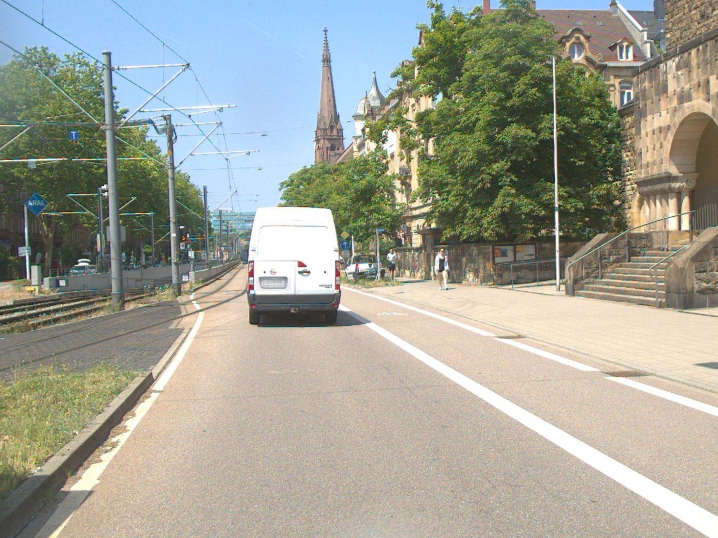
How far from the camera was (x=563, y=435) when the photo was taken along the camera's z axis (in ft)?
22.7

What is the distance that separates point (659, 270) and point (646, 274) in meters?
3.00

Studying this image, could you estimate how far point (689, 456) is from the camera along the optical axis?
608 centimetres

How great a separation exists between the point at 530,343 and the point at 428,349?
2013 mm

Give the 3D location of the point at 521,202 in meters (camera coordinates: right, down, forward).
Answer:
(6.48, -2.54, 32.55)

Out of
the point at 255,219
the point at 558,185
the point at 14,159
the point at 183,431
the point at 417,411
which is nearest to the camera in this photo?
the point at 183,431

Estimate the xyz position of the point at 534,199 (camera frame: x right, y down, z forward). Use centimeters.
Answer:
(703, -264, 3261)

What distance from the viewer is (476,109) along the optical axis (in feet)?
116

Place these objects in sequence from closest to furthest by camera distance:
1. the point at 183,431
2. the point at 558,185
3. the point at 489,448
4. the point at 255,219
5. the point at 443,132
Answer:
the point at 489,448 → the point at 183,431 → the point at 255,219 → the point at 558,185 → the point at 443,132

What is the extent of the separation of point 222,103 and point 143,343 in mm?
12797

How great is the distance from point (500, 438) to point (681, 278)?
1370 centimetres

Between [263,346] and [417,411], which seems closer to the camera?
[417,411]

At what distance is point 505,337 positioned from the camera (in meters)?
14.9

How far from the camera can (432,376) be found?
1036cm

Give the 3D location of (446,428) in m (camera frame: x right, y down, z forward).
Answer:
(0.78, 1.35, 7.32)

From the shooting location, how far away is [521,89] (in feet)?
107

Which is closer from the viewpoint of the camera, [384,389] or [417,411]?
[417,411]

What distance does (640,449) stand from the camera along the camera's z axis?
6.50 metres

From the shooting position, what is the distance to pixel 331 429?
7.33 metres

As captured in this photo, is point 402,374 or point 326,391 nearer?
point 326,391

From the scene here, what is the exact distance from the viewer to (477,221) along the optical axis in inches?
1327

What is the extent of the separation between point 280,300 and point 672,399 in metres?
10.1

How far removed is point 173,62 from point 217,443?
2060 centimetres
